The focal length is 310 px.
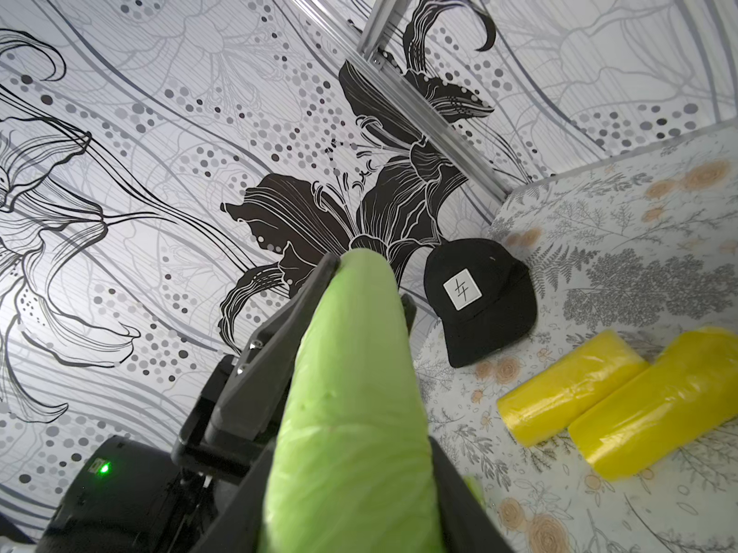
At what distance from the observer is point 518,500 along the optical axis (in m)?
0.333

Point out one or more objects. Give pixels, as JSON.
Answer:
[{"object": "roll", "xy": [355, 406]}]

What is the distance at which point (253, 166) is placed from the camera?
58.6cm

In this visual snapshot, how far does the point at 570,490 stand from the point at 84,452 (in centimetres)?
72.5

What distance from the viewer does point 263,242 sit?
23.48 inches

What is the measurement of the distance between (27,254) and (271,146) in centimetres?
43.8

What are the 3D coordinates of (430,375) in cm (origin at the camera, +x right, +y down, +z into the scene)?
(10.9, 16.7, 57.0)

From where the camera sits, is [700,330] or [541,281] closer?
[700,330]

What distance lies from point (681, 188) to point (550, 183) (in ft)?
0.745

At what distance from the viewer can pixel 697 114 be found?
42.5 cm

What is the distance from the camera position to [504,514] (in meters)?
0.337

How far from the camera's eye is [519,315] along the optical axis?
1.519ft

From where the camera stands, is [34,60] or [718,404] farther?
[34,60]

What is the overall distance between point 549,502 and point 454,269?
1.036ft

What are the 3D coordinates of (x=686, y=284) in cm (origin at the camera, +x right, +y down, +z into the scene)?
(31.3, 0.7, 32.5)

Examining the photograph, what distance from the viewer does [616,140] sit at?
51.4 cm

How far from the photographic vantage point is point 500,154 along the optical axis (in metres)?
0.679

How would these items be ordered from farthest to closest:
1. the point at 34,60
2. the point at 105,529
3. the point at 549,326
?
the point at 34,60 > the point at 549,326 > the point at 105,529
